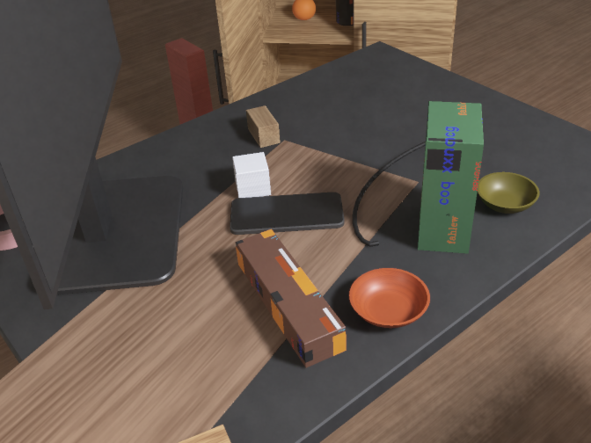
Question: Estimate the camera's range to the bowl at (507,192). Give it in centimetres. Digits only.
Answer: 92.0

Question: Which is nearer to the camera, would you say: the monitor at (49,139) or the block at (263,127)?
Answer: monitor

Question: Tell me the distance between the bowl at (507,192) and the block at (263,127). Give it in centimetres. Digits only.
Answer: 36.9

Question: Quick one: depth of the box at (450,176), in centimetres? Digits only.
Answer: 76.7

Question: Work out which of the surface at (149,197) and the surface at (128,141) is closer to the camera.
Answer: surface at (149,197)

